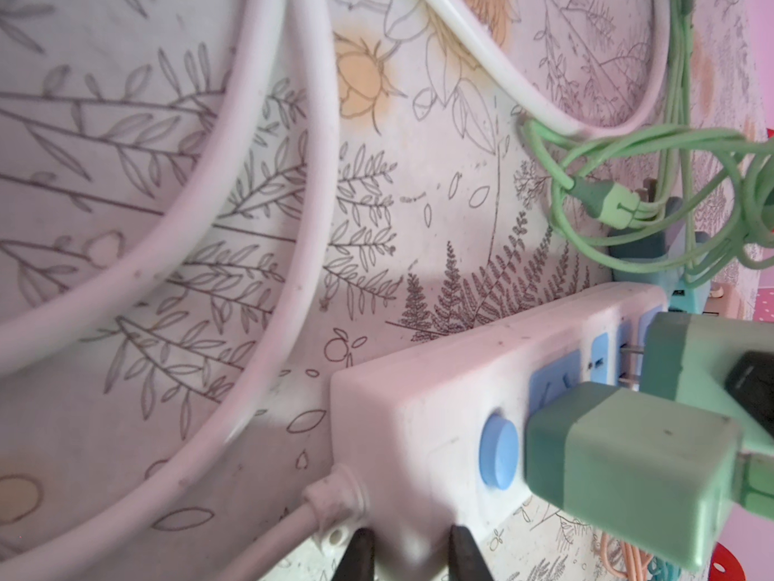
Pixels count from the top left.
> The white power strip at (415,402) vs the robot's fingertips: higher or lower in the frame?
higher
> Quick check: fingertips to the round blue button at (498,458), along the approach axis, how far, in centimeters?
1.0 centimeters
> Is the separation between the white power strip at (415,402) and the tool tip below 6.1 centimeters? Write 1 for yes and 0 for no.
1
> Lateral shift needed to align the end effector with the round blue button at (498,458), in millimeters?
right by 21 millimeters
